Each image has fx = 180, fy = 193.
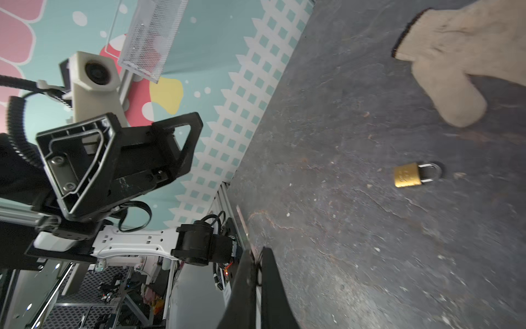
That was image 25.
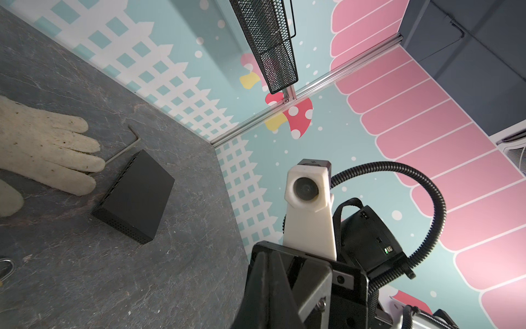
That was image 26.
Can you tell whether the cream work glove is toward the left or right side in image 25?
right

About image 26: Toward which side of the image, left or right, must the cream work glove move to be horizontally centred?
right

